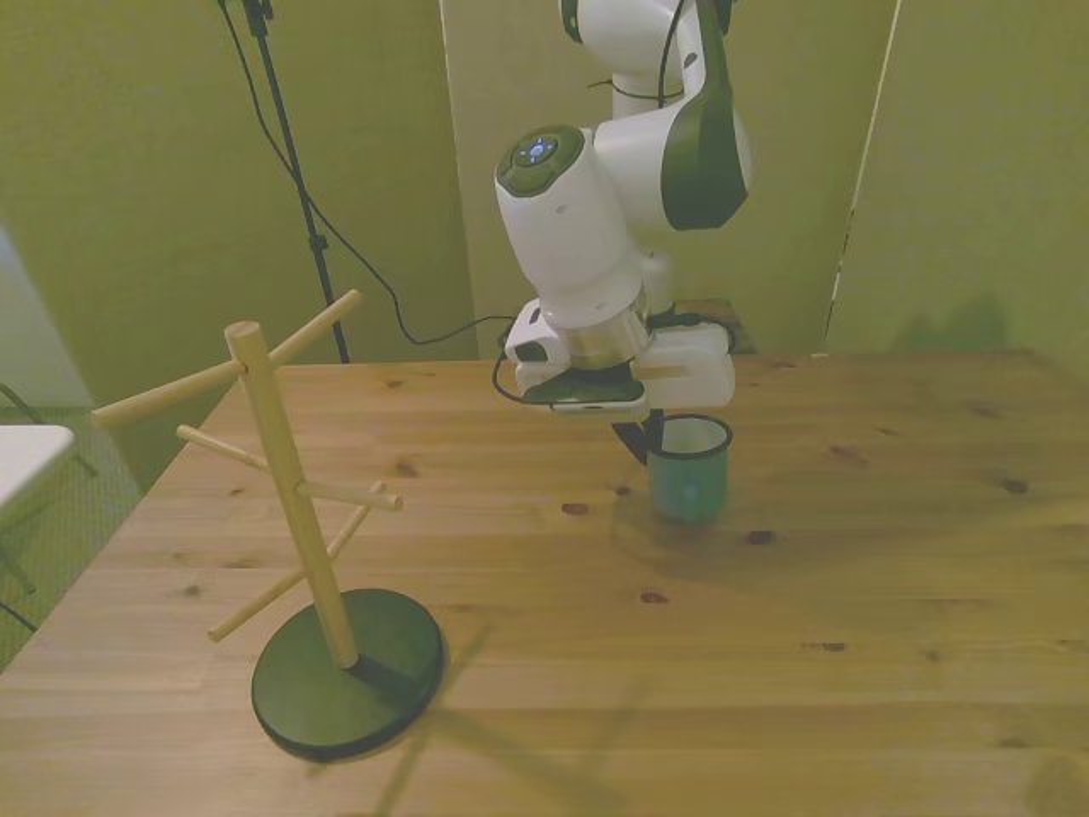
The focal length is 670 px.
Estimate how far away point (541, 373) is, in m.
0.626
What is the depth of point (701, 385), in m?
0.572
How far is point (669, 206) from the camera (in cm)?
51.8
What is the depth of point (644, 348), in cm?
56.3
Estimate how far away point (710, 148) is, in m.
0.488
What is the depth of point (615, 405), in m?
0.627
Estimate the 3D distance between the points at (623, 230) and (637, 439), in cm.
23.5
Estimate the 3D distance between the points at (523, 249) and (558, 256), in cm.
2.9
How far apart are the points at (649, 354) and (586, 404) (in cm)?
9.6
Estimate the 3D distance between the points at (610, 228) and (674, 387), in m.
0.163
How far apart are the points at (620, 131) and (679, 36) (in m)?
0.135
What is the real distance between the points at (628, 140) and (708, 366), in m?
0.190
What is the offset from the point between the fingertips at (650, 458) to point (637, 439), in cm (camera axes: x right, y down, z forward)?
-1.9, -2.1, -3.3
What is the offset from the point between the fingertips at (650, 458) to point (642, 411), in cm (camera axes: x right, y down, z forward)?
-1.9, -5.0, -7.0
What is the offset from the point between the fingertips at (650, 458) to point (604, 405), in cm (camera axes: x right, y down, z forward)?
-5.4, -5.5, -7.0
